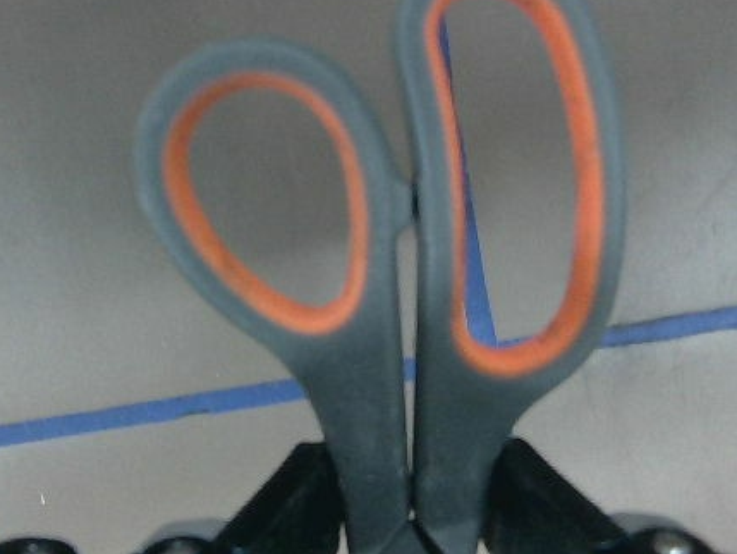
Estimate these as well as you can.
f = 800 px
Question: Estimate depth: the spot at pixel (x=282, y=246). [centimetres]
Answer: Somewhere near 31.7 cm.

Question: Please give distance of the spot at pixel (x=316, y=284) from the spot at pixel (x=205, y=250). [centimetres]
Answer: Approximately 18.6 cm.

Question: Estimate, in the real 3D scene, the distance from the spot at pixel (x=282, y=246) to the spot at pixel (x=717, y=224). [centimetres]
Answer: It's about 16.9 cm.

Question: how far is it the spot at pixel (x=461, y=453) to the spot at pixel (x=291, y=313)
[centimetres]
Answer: They're about 3.7 cm apart.

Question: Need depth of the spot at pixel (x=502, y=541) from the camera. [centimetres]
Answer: The spot at pixel (x=502, y=541) sits about 13.5 cm away.

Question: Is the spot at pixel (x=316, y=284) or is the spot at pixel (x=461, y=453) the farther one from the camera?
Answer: I think the spot at pixel (x=316, y=284).

